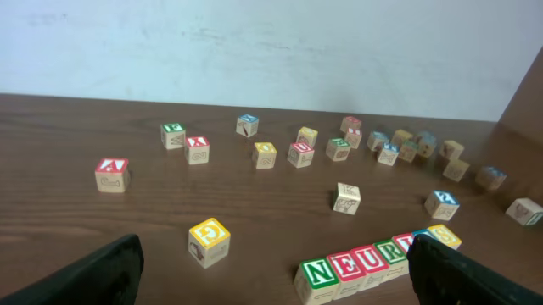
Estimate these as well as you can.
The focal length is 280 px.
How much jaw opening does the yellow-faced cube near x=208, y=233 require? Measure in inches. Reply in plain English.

My estimate is 1.6 in.

